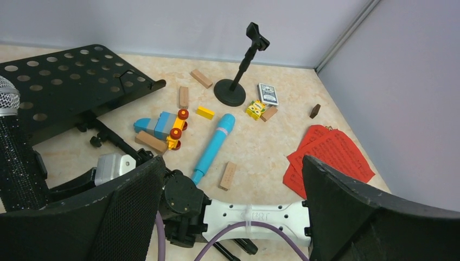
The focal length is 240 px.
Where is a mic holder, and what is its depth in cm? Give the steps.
Location: (229, 89)
Endpoints: (223, 103), (261, 35)
Size in pixels = sqrt((261 - 223)**2 + (103 - 35)**2) = 78 px
Real size ~ 23.6 cm
Depth = focal length * real size / size in pixels = 240 * 23.6 / 78 = 72.6 cm
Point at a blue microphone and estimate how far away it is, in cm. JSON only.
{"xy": [225, 124], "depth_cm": 65.1}
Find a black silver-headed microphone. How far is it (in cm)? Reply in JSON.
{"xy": [24, 191], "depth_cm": 24.8}
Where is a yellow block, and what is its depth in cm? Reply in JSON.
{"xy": [205, 112], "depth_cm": 67.8}
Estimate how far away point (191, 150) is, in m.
0.614
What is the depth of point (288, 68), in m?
1.006
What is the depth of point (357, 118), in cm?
96.8
